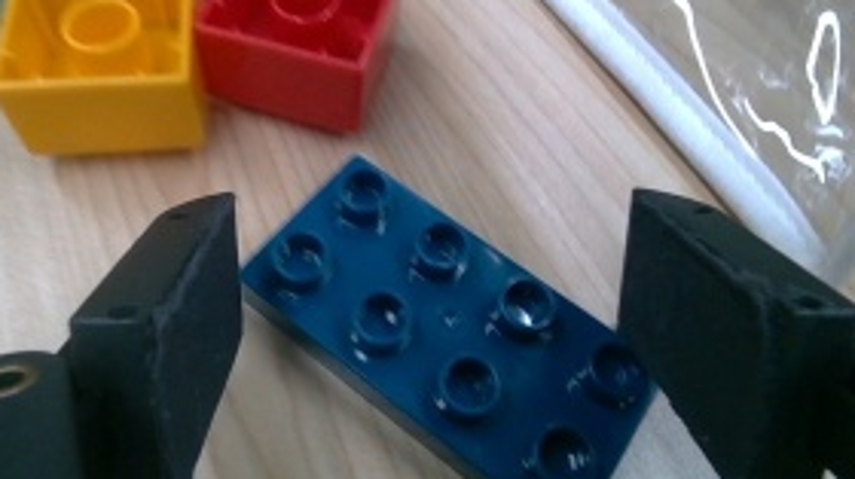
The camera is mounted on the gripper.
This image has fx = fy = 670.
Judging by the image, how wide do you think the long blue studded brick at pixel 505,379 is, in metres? Around 0.030 metres
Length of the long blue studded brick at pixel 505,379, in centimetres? Around 5.9 centimetres
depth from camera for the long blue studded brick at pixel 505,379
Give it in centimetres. Around 10.2 centimetres
